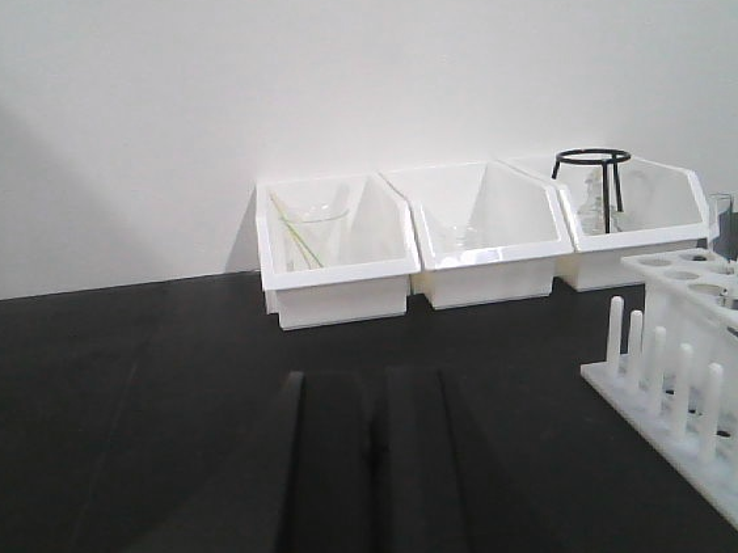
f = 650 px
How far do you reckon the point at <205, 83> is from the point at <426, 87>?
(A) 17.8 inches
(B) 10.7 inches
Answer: B
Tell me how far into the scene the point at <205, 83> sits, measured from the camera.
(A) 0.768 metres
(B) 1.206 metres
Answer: A
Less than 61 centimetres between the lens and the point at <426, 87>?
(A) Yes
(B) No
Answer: B
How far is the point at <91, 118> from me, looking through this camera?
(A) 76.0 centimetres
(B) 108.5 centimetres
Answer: A
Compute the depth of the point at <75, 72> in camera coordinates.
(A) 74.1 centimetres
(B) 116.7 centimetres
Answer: A
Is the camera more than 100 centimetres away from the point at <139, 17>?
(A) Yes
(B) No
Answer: B
